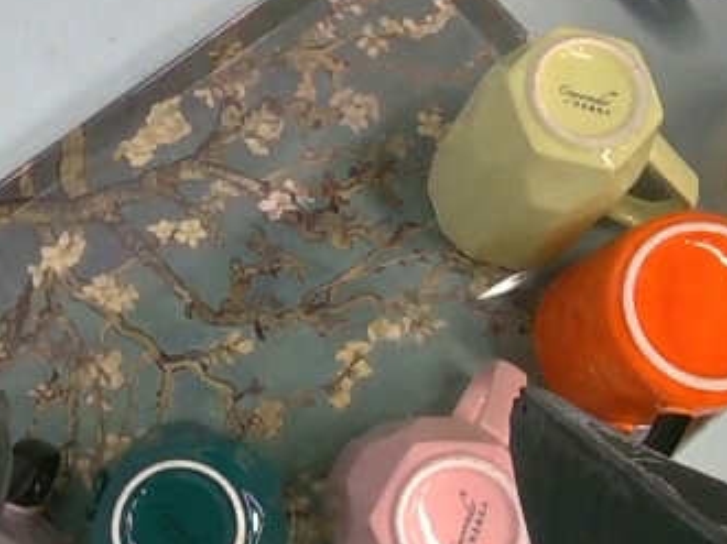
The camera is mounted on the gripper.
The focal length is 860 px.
If the teal mug at x=190, y=509 gets towed away from the middle of the image, which side goes first, left or right?
Answer: Left
Viewed from the camera, which direction does the pink mug at x=421, y=490 move if it trades places with the orange mug at x=675, y=318: left or right?
Answer: Right
Does moving the teal mug at x=190, y=509 leftward, as the camera sees it, eat into the gap between it and the orange mug at x=675, y=318?
Answer: No
